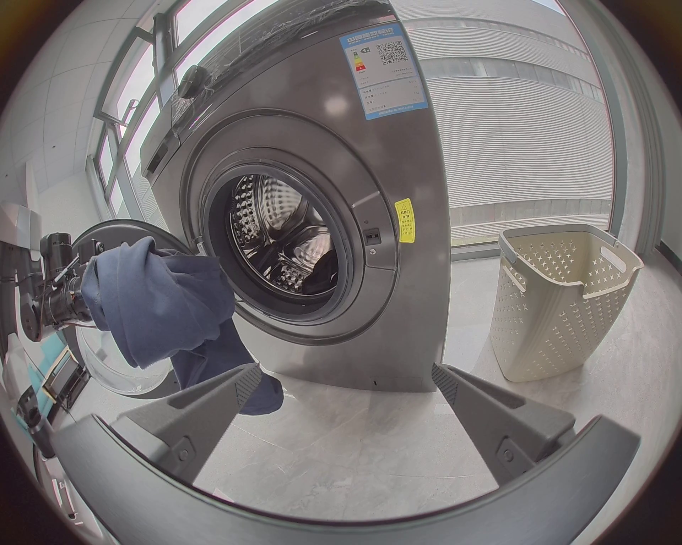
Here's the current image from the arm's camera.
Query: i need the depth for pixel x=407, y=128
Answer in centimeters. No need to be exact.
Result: 16
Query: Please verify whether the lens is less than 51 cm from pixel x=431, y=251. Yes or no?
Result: Yes
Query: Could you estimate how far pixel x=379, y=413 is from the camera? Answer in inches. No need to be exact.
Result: 17
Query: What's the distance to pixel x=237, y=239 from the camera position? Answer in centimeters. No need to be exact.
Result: 42
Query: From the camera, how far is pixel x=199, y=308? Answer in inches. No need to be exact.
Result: 6
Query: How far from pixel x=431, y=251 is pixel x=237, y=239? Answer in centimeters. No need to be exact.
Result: 43
